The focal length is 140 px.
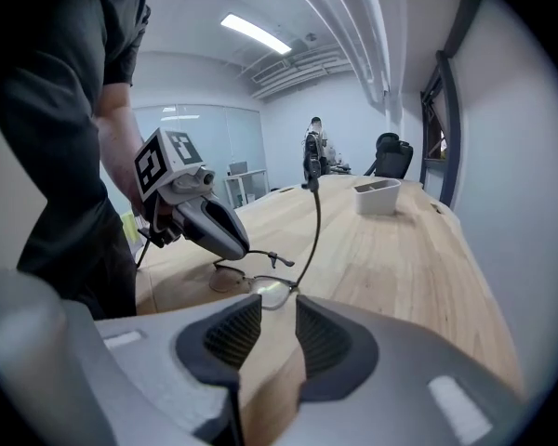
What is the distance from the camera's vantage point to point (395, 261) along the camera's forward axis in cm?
18.3

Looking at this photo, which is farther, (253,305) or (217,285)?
(217,285)

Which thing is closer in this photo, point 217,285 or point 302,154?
point 217,285

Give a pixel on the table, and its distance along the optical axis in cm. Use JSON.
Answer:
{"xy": [397, 259], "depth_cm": 18.5}

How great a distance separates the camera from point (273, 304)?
0.512 feet

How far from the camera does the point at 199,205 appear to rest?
17.0 centimetres

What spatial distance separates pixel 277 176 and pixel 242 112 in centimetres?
198.8

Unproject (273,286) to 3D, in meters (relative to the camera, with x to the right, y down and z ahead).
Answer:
(-0.007, 0.087, 0.182)

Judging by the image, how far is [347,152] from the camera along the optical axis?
278.7 centimetres

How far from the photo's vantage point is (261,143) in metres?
3.733

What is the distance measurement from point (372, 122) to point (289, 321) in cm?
359.7

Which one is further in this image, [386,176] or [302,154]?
[302,154]

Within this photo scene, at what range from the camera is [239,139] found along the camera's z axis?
10.399 feet

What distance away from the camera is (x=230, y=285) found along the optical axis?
191 mm

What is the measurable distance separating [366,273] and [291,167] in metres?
3.863

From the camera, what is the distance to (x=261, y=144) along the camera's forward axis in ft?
12.269

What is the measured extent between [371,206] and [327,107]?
355.0cm

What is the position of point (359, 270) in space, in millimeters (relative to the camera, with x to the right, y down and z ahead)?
(118, 70, 183)
